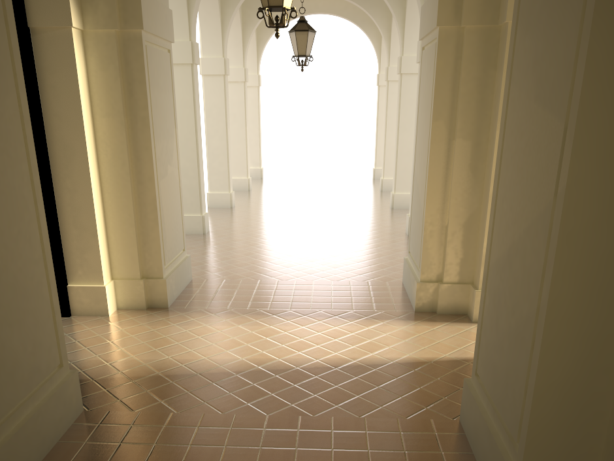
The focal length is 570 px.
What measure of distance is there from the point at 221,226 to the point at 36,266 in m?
9.62

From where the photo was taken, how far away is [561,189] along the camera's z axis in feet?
10.6

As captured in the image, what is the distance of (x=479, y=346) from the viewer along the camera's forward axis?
4723 millimetres

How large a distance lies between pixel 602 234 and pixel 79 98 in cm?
618

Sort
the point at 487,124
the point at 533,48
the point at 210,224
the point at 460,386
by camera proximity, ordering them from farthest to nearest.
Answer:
the point at 210,224, the point at 487,124, the point at 460,386, the point at 533,48

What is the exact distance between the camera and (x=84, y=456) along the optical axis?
440 centimetres

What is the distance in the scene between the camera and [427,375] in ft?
19.5

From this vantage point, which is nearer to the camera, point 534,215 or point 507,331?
point 534,215

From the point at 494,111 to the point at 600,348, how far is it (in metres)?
4.51

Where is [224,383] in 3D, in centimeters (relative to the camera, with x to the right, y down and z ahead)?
(-85, 157, 573)

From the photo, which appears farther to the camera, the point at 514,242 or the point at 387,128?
the point at 387,128

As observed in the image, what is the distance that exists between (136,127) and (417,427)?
17.2 ft

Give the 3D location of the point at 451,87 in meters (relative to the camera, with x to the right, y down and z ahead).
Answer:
(1.78, -1.73, 7.45)

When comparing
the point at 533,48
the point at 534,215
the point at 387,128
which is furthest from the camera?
the point at 387,128

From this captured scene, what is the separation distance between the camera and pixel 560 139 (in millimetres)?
3302

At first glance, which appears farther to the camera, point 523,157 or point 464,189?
point 464,189

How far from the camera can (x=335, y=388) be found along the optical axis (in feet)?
18.5

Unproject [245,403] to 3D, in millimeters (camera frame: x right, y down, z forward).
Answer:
(-592, 1649, 5300)

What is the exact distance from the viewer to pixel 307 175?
25.8m

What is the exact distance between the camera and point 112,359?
632 cm

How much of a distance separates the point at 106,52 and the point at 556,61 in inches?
224

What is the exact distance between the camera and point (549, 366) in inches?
133

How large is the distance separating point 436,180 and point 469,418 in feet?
12.3
